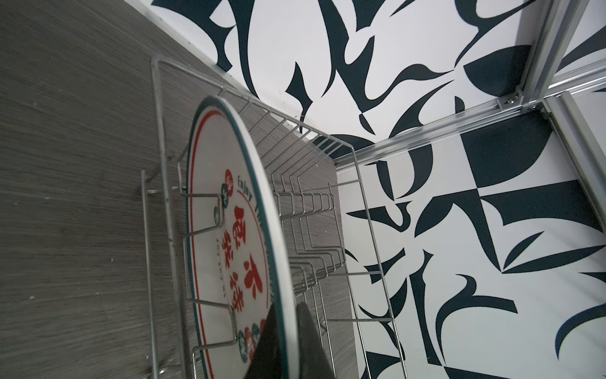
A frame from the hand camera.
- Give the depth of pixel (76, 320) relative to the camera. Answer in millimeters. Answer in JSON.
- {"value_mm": 153}
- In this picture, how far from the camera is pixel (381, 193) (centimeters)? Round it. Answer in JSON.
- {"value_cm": 58}
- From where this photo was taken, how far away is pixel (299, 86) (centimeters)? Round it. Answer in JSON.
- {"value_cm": 40}
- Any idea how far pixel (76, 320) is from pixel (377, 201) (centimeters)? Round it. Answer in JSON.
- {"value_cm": 59}
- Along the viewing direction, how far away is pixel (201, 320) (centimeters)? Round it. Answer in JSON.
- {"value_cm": 18}
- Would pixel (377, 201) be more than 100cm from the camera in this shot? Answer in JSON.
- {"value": false}
